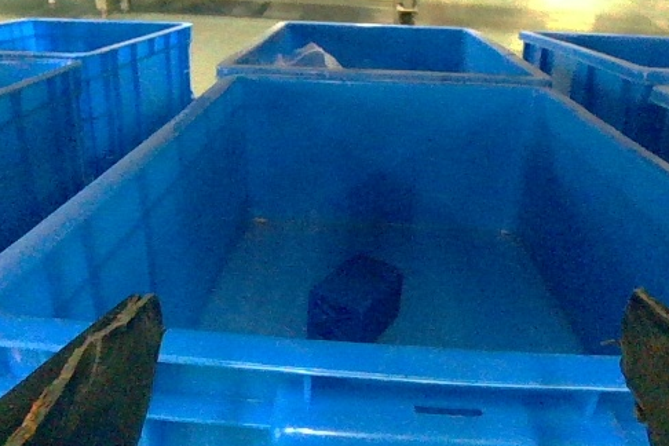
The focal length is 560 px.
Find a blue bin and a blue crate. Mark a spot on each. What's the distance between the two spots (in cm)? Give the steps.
Blue bin: pixel (609, 73), depth ≈ 63.7 cm
Blue crate: pixel (413, 55), depth ≈ 97.8 cm
Offset across the image ≈ 20.9 cm
Depth offset = 97.8 - 63.7 = 34.1 cm
Straight-line distance = √(offset across the image² + depth offset²) = √(20.9² + 34.1²) = 40.0 cm
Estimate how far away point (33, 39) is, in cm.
100.0
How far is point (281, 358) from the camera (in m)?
0.159
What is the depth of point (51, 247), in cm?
21.8
